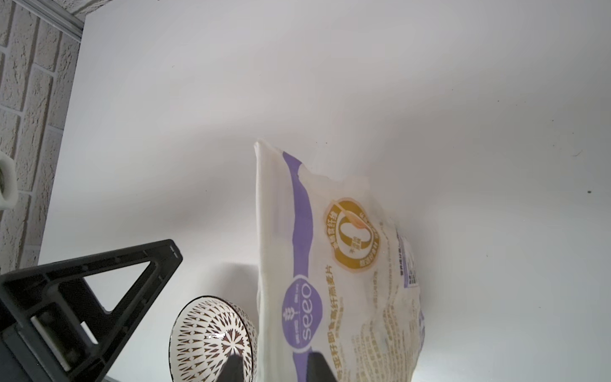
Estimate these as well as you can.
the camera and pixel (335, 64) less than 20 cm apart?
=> No
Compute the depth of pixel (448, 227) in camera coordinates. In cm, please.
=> 27.8 cm
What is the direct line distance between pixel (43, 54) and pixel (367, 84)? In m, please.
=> 0.776 m
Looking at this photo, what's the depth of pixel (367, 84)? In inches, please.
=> 13.6 in
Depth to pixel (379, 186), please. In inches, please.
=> 12.3 in
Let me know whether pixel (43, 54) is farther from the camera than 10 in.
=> Yes
